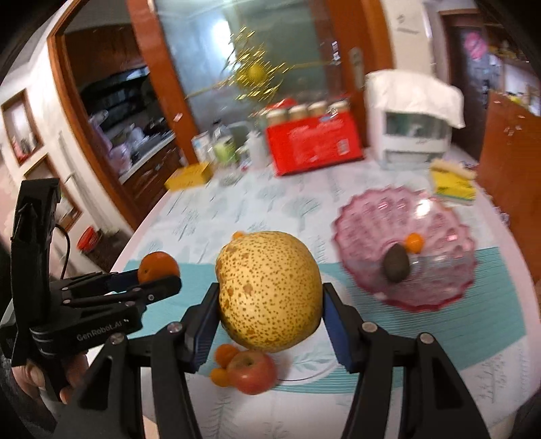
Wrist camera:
To fit around the yellow speckled pear, the fingers should spread 5 centimeters.
The pink dish at 378,218 lies at a distance from the apple at 250,371 of about 36 centimeters.
The pink dish is at a depth of 38 centimeters.
